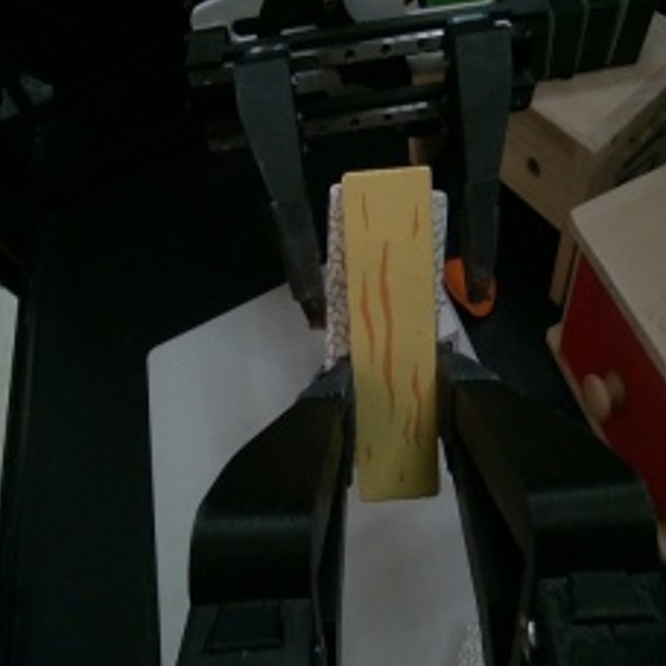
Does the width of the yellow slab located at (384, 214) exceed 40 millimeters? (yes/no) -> no
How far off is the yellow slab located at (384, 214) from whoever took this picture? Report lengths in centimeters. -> 13
